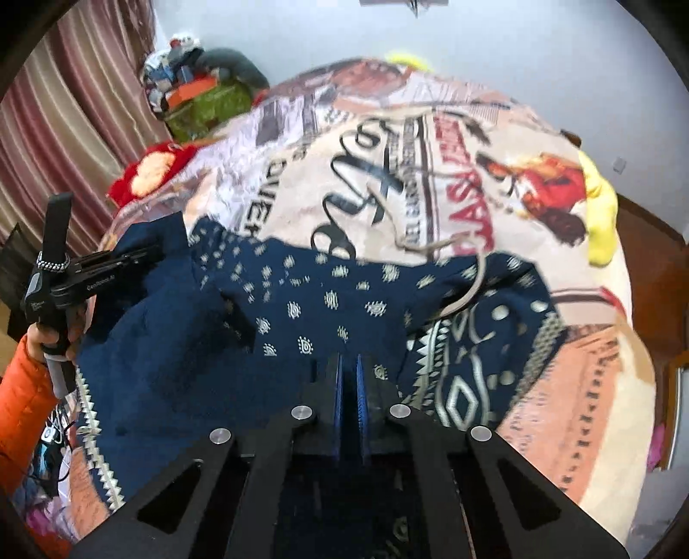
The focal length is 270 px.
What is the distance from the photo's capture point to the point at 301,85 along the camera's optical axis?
1.706 feet

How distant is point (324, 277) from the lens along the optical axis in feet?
0.607

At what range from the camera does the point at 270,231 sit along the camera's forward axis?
0.296 metres

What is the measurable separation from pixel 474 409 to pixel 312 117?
0.560 metres

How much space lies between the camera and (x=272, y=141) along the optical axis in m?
0.461

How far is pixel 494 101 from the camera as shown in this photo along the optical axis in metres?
0.359

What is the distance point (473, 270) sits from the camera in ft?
0.514

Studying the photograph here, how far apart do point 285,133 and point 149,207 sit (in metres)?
0.304

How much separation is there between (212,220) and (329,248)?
0.697 ft

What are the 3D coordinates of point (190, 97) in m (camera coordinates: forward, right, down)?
(0.982, -0.875, -1.079)

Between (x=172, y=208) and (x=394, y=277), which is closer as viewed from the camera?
(x=394, y=277)

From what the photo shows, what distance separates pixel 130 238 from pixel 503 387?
33.3cm

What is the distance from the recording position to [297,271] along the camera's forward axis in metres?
0.197

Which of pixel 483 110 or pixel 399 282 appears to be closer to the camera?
pixel 399 282

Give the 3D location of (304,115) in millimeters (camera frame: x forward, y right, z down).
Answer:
(466, -91, -373)

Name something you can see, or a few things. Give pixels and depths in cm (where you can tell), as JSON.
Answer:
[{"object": "printed bedspread", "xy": [388, 181], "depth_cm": 24.5}, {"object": "large navy garment", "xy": [310, 297], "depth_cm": 17.5}, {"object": "cream cord", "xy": [431, 245]}]

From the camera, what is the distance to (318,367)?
0.140 meters

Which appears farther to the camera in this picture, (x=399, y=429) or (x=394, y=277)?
(x=394, y=277)
